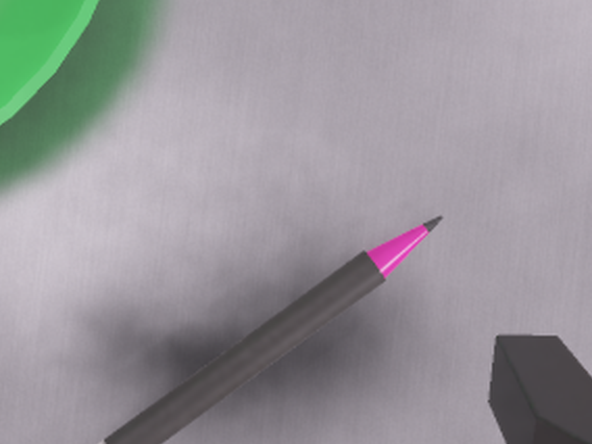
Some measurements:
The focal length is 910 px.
[INFO] depth reading for the spot at pixel (x=132, y=326): 239 millimeters
[INFO] viewer distance to the pen near (x=242, y=361): 230 millimeters
[INFO] 3D distance between the pen near (x=242, y=361) and the spot at pixel (x=436, y=130): 79 millimeters
